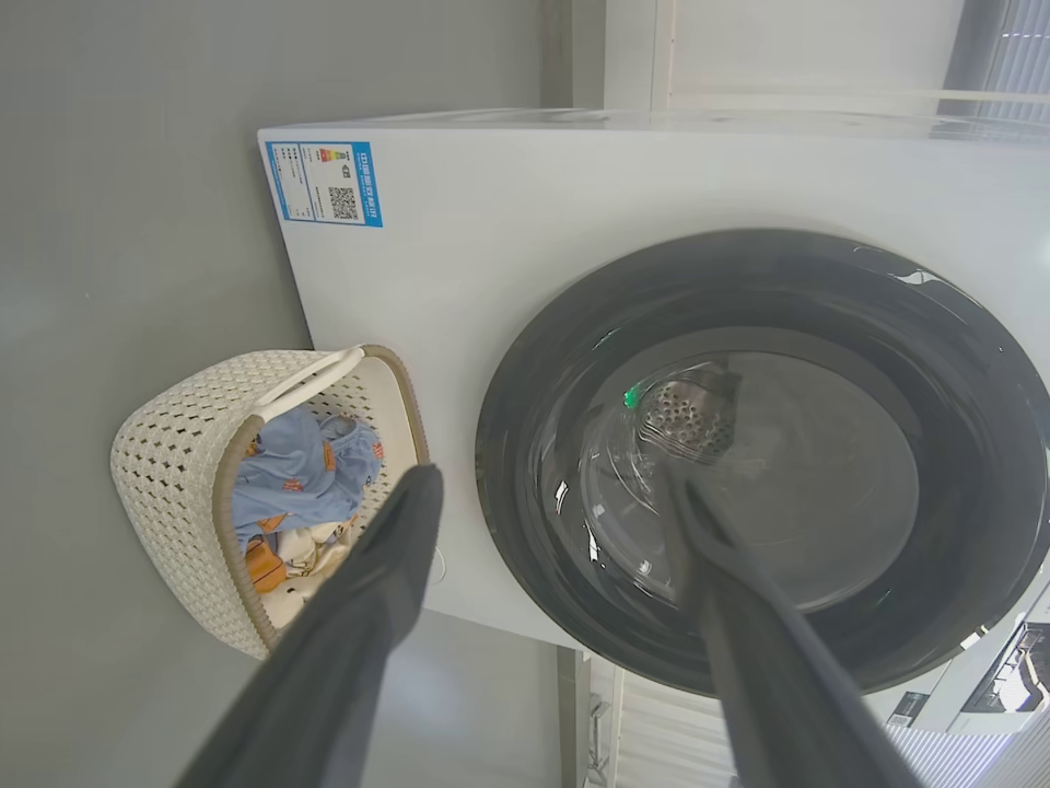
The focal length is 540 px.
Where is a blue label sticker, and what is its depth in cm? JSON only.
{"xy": [322, 171], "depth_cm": 45.2}
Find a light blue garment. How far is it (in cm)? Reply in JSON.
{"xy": [287, 485], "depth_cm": 42.2}
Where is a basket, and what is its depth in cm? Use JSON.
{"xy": [185, 436], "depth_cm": 36.6}
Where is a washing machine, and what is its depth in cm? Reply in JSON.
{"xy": [861, 302], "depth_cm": 35.6}
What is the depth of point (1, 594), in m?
0.33
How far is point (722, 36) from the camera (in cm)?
92.8
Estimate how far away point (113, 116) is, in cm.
35.5
